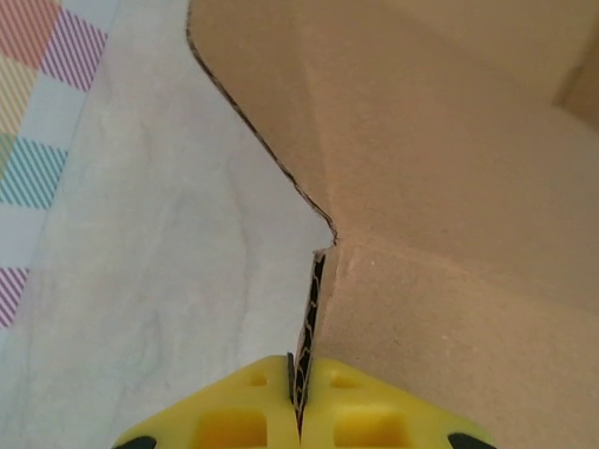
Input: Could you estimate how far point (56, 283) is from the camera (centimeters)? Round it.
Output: Approximately 63 cm.
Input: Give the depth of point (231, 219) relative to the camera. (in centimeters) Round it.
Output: It's 52 cm away.
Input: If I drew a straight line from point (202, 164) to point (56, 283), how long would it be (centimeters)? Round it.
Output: My estimate is 27 cm.
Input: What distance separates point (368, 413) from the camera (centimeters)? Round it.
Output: Depth: 7 cm.
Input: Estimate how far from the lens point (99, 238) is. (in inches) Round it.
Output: About 24 in from the camera.
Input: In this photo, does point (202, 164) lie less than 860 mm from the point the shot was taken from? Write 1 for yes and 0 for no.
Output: 1
